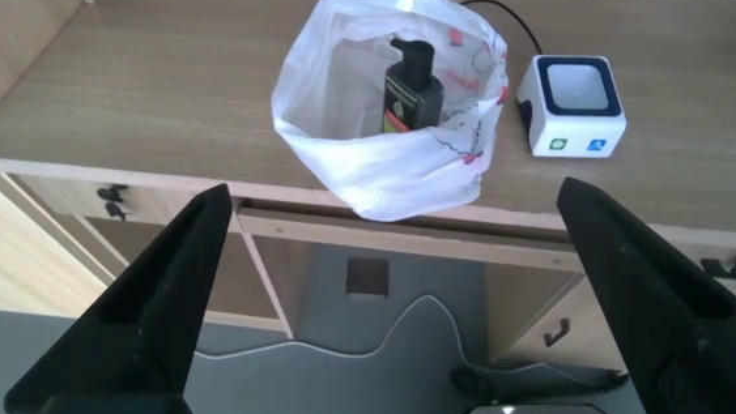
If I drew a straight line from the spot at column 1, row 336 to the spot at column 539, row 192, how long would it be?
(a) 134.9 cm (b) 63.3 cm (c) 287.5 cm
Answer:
(a)
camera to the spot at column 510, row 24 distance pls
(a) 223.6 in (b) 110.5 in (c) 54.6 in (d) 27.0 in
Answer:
(d)
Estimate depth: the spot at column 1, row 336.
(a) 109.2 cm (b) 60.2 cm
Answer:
(a)
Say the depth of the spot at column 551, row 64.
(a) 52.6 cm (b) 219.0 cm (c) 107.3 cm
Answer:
(a)
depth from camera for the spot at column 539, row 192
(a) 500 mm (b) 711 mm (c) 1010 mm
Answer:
(a)
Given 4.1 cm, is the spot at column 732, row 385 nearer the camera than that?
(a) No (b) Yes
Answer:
(a)
